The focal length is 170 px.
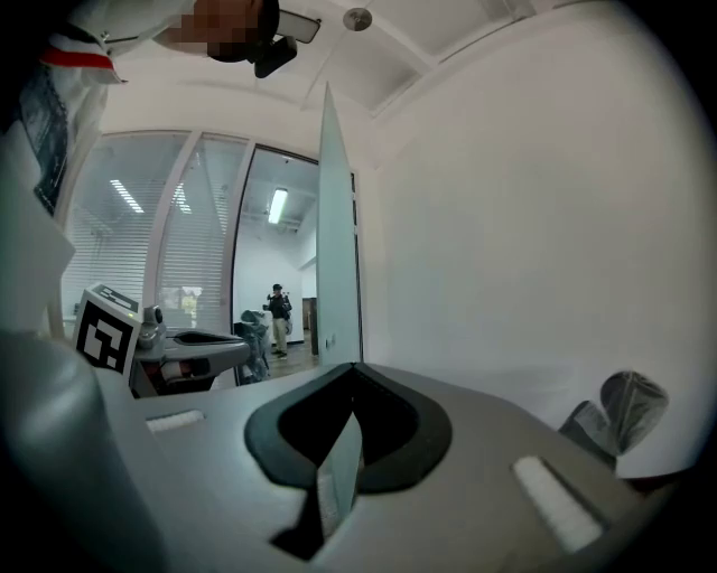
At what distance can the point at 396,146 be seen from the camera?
132.9 centimetres

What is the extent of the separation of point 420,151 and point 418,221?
0.612 meters

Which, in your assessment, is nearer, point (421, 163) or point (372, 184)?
point (421, 163)

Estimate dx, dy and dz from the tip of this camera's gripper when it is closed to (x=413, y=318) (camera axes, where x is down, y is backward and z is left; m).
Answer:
(0.199, -1.002, -0.387)

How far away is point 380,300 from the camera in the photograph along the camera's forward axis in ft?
4.262

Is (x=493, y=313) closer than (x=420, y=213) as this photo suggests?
Yes

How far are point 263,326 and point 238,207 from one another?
2.273 ft

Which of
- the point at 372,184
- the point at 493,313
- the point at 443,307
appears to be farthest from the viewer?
the point at 372,184

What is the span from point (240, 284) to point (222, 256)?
179 mm

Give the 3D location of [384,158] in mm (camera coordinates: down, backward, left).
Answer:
(-1214, -1440, -261)

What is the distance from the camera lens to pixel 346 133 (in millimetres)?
1371

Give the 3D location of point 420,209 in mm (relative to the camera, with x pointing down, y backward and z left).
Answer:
(-511, -1110, -444)

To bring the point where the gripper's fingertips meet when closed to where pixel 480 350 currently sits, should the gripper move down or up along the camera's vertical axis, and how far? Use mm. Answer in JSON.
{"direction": "down", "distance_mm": 316}

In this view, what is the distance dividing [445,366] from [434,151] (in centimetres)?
148.3

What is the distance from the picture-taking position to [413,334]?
3.597ft

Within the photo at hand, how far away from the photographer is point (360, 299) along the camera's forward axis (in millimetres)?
1199

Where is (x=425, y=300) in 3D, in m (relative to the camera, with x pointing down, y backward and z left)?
(0.123, -1.051, -0.434)

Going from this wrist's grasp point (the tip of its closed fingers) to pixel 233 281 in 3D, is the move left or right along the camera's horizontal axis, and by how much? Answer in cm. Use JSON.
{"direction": "left", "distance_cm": 64.3}

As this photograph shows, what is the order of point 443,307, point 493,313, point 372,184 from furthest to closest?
point 372,184, point 443,307, point 493,313

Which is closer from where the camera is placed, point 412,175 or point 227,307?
point 227,307

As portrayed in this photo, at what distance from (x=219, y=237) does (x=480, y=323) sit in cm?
146.4

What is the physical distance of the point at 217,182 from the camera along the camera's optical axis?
0.742 metres

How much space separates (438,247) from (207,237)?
133.3 centimetres

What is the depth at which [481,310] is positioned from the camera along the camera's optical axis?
2.525 feet

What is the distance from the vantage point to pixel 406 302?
1169 millimetres

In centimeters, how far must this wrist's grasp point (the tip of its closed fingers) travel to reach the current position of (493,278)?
93.5

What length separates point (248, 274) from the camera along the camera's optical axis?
32.47 inches
